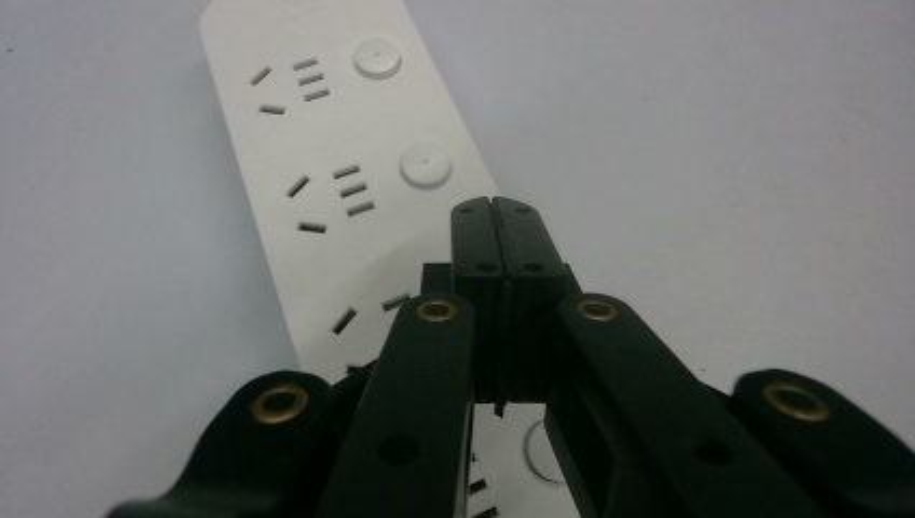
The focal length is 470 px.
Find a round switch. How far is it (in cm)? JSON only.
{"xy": [426, 167], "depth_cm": 13.9}
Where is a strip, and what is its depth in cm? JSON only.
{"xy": [324, 152], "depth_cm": 14.1}
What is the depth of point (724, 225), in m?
0.171
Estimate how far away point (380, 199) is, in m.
0.136
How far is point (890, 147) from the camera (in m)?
0.186
